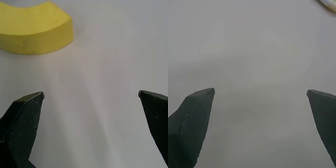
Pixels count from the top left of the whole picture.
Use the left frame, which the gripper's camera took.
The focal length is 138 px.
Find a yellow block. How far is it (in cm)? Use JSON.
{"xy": [25, 31], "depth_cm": 17.0}
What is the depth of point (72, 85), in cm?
18.0
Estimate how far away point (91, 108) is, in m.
0.17
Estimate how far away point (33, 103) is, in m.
0.08
